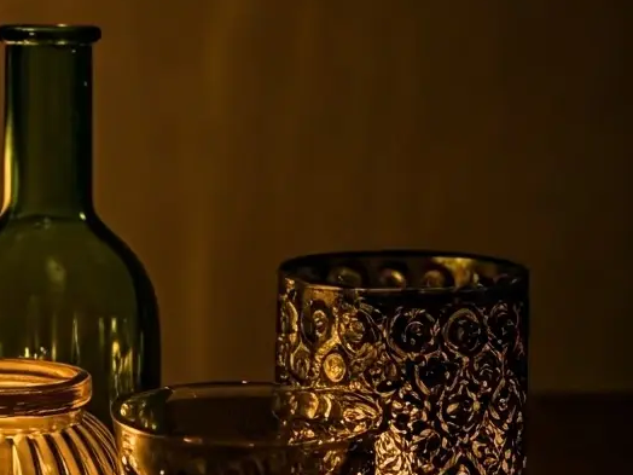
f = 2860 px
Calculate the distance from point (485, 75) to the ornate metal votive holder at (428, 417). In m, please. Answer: 0.220 metres
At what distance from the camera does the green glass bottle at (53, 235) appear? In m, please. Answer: 1.021 metres
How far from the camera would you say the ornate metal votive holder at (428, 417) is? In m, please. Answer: 0.965 metres
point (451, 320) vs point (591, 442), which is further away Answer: Point (591, 442)
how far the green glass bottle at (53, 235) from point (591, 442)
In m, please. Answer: 0.273 metres
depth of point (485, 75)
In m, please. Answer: 1.136 metres
